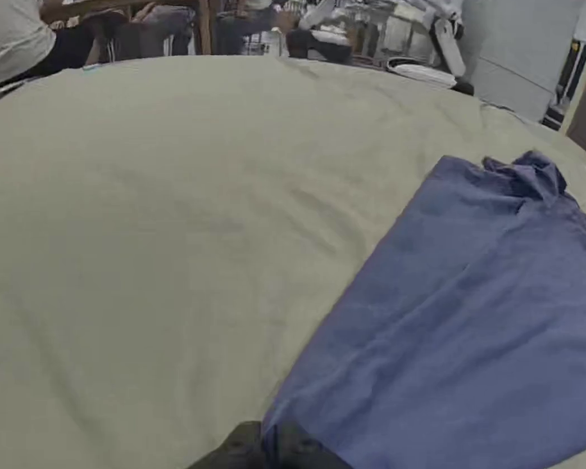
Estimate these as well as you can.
Checking: how far is the spot at pixel [130, 179] from my camera right now?
28.8 cm.
How much distance separates the camera from the spot at pixel [528, 440]?
13.5 cm.
Depth order question: does the spot at pixel [159, 155] come after the spot at pixel [506, 80] going away from the camera?
No.
